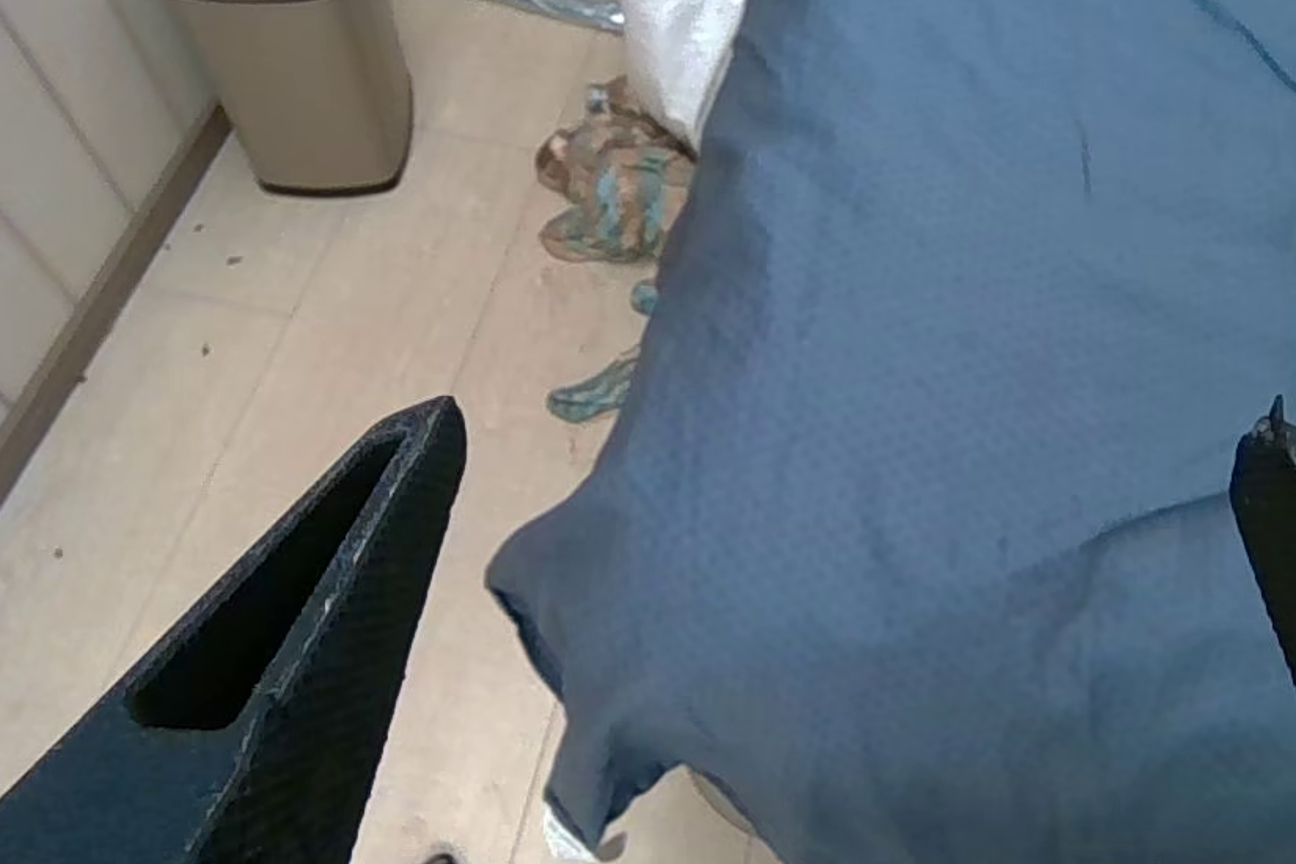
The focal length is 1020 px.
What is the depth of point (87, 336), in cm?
110.2
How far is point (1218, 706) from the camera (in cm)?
37.7
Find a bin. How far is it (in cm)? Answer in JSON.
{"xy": [288, 22], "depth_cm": 99.8}
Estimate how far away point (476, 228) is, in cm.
122.0
